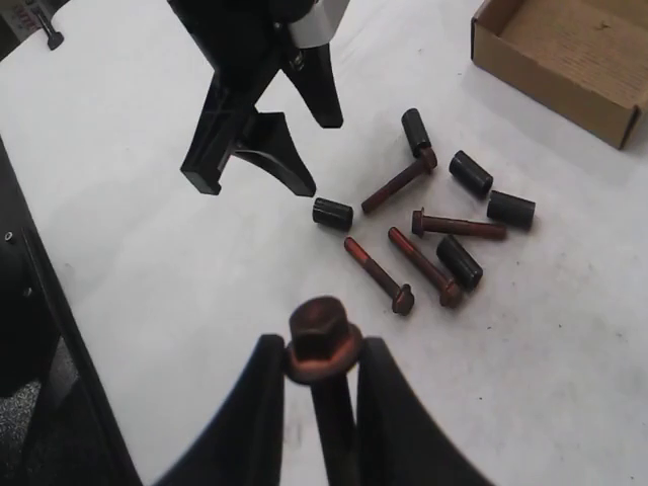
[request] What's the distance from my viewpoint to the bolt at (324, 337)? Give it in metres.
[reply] 0.108 metres
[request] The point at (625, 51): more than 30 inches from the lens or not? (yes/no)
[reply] No
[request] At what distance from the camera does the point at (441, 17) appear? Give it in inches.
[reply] 20.1 inches
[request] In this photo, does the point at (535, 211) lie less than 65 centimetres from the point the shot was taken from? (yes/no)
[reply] Yes
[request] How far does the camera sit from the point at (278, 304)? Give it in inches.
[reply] 15.7 inches
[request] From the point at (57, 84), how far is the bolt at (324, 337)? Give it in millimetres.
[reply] 618 millimetres
